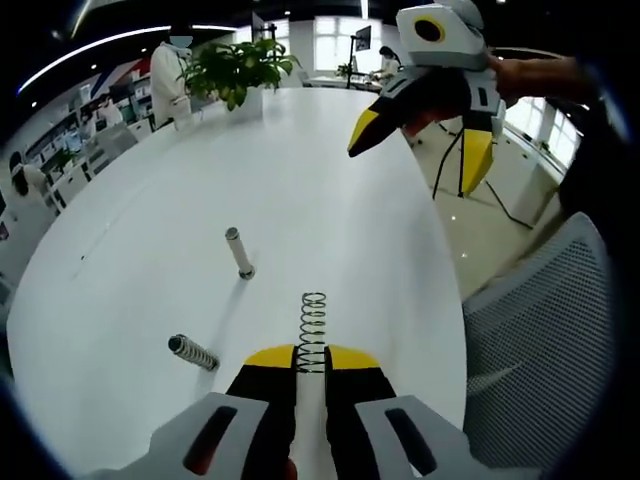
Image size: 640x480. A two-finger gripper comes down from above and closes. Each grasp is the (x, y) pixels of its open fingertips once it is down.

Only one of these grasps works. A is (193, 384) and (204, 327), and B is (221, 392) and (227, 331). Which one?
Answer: A

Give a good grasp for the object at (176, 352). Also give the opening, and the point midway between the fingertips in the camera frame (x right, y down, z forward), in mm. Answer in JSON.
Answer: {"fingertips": [[171, 361], [223, 345]], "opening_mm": 49, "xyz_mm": [-88, 78, 125]}

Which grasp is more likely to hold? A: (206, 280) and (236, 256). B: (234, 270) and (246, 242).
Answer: B

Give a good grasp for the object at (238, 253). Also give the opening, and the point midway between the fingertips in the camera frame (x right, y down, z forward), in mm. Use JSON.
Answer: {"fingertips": [[223, 262], [256, 248]], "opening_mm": 34, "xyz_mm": [-69, 6, 187]}

